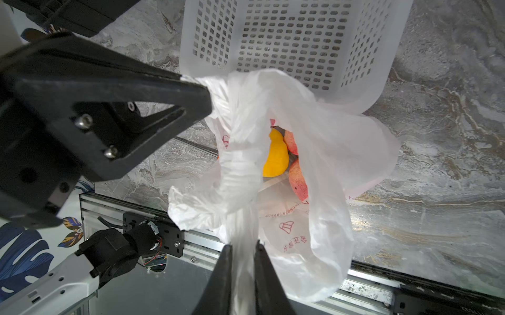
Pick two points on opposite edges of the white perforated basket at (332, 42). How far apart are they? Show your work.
True size ~ 26.7 cm
Edges: (181, 53), (394, 53)
Size in pixels = 394 - 181 = 213 px
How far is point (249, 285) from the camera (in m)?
0.079
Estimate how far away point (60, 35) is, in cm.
9.2
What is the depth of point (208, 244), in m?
0.399
